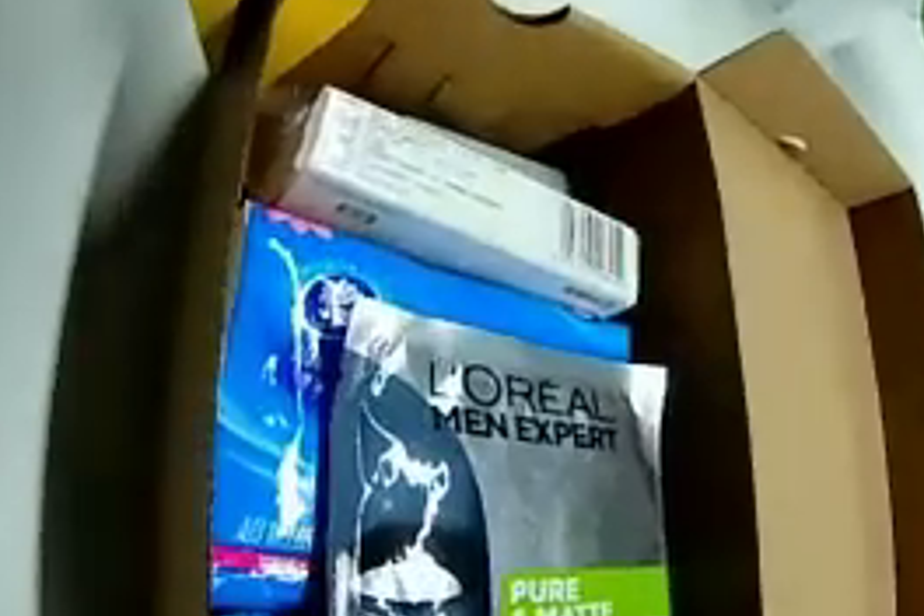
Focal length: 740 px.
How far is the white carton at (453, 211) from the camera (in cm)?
22.1
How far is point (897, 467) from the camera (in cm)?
31.3
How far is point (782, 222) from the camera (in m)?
0.28
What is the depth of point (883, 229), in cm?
34.5
